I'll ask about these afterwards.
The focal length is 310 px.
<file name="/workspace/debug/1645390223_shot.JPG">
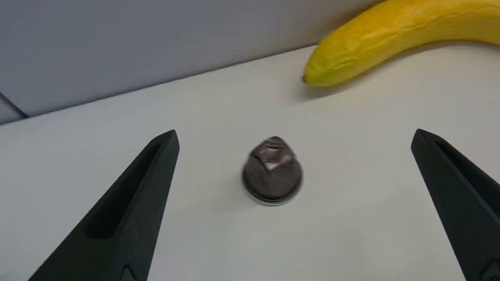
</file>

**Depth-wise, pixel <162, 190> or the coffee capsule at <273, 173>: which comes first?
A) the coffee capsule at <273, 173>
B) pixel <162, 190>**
B

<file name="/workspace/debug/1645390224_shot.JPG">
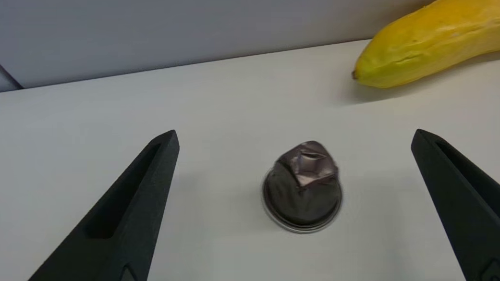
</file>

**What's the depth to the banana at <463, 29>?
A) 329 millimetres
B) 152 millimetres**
B

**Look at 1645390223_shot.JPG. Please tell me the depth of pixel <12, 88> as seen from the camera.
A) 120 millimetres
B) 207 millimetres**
B

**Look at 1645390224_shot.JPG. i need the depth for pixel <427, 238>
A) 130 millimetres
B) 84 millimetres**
A

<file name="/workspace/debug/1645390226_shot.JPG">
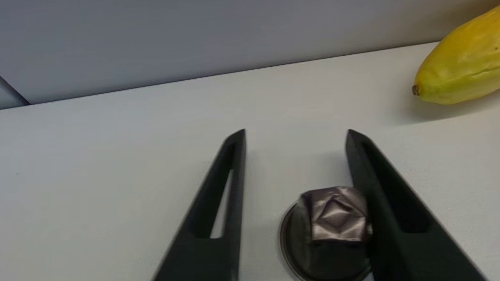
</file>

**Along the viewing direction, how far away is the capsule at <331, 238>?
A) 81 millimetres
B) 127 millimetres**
A

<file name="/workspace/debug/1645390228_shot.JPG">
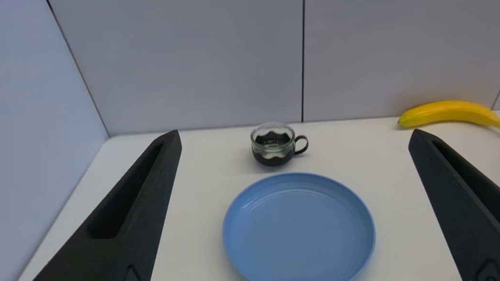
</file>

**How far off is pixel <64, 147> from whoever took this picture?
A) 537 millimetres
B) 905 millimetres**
A

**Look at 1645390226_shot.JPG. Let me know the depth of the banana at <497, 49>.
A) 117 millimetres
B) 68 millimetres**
A

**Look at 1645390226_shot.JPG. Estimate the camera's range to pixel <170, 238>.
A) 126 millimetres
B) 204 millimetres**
A

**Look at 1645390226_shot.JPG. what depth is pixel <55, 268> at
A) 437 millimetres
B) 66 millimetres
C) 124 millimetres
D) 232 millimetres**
C

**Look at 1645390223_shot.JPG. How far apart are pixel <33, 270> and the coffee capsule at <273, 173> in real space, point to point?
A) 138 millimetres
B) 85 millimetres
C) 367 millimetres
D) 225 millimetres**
A

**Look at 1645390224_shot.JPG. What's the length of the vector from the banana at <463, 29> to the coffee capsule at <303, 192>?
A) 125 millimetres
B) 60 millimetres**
A

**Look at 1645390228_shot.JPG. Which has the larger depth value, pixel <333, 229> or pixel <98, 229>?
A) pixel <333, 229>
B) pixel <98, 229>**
A

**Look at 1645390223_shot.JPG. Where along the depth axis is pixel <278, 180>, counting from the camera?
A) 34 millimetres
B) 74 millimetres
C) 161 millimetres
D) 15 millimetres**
C

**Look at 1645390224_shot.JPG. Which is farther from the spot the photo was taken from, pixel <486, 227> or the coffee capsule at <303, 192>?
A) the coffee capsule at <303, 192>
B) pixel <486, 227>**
A

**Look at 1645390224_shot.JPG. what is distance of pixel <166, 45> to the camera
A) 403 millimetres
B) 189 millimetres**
B

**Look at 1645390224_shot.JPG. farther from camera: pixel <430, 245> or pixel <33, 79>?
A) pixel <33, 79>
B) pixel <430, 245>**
A

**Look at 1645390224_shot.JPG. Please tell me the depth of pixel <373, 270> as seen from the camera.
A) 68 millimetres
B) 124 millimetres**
B

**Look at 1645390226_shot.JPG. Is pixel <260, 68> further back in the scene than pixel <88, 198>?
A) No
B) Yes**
B

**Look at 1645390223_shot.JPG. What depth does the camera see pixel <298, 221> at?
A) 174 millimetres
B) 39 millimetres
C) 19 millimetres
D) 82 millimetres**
A

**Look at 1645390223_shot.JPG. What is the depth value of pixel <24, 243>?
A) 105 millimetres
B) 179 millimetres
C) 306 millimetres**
B

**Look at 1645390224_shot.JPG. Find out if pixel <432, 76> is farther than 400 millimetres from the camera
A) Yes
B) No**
B

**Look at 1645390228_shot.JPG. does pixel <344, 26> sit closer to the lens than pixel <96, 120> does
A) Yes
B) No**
A

